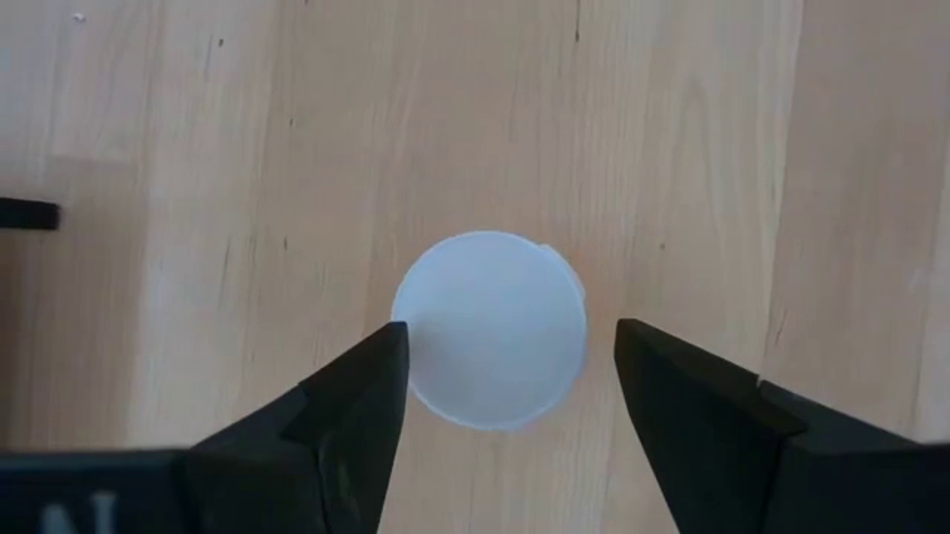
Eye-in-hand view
<question>Which direction, up or down in its own view, must the hand go to point right at the white cap at [490, 295]?</question>
<answer>Head up to aim at the white cap at [490, 295].</answer>
<question>What depth does the camera see the white cap at [490, 295] at?</question>
<answer>Somewhere near 10.7 cm.</answer>
